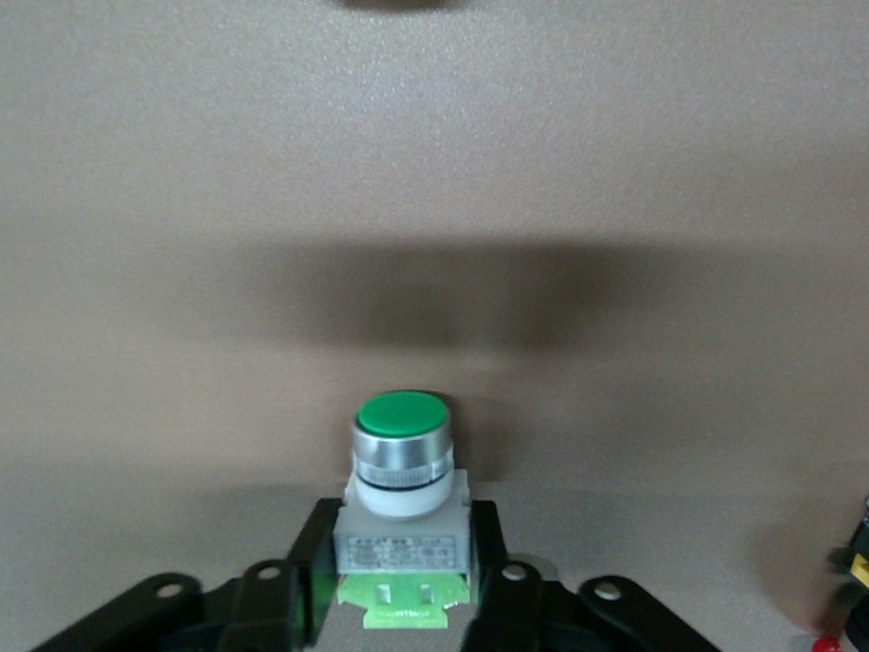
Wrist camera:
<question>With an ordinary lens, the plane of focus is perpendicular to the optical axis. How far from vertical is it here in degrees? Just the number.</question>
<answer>72</answer>
